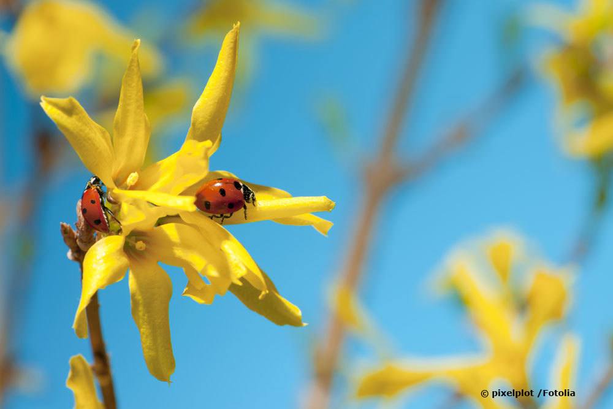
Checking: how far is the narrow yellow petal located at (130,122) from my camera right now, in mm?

That's 117 mm.

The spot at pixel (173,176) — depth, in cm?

Estimated at 11.7 cm.

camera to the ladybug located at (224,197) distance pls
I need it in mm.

Looks like 115 mm.

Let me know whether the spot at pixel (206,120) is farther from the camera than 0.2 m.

No.

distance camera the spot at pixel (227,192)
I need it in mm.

115 mm.

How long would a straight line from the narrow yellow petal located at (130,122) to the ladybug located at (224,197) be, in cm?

That's roughly 1.5 cm.

